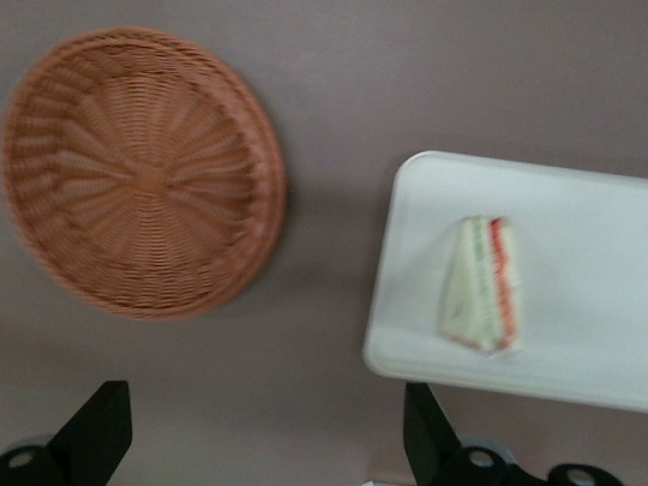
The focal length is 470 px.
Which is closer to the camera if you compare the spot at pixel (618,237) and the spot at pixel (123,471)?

The spot at pixel (618,237).

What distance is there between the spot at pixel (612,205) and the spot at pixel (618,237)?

Around 3.7 cm.

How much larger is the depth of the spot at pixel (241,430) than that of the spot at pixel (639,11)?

Around 13.9 cm.

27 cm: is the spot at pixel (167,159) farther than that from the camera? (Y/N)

Y.

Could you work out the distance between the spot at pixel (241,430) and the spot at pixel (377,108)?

Around 42.8 cm.

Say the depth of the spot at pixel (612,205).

Around 51.0 cm.

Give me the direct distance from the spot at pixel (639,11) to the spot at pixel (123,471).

Around 79.9 cm.

